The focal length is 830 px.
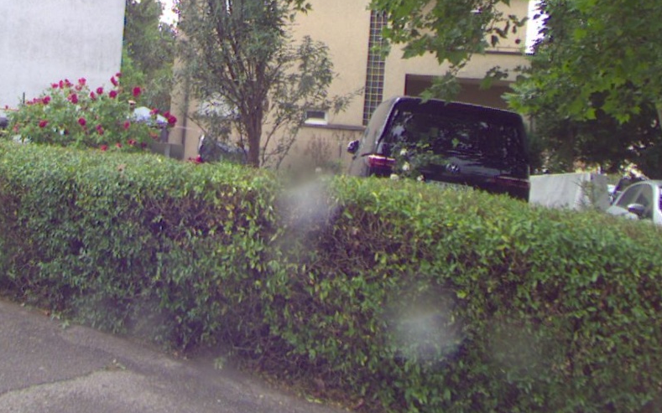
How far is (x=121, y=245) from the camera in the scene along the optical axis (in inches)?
188

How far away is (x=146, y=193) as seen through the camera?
471cm

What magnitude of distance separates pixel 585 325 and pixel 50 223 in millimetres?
2992

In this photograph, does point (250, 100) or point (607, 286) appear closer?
point (607, 286)

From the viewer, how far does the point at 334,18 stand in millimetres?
26690

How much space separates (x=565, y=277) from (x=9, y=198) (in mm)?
3318

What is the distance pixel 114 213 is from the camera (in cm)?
475

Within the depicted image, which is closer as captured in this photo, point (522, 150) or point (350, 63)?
point (522, 150)

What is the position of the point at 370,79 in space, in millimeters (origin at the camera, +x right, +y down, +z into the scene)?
(1204, -3917, 27025)

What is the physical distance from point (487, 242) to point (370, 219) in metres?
0.64

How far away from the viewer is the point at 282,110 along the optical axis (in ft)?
23.7

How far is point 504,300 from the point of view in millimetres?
3982

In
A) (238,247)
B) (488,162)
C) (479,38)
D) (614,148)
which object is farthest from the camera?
(614,148)

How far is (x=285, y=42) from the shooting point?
7.32 m

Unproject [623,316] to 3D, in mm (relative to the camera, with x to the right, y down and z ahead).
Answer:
(1146, 412, 3747)

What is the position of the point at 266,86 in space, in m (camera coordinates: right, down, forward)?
(-0.60, -1.08, 7.76)

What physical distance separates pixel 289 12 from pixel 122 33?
831 cm

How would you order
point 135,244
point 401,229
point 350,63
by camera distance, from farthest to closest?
point 350,63 > point 135,244 > point 401,229

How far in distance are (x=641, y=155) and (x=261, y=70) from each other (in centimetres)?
2053

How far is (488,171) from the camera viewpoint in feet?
31.9

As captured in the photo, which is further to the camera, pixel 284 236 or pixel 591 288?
pixel 284 236

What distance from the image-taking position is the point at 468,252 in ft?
13.3

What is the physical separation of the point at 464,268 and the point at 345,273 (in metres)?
0.58
